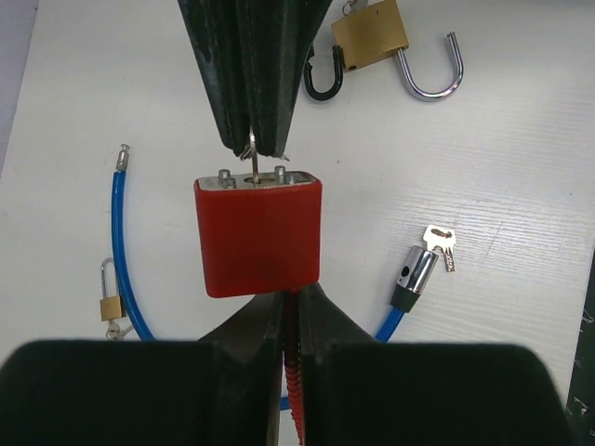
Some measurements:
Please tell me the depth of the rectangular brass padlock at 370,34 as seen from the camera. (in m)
It's 0.357m away.
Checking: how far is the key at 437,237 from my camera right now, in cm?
The depth is 34.1cm.
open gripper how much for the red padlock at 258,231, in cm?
I'd say 3.1cm.
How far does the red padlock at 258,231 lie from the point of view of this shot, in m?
0.093m or so.
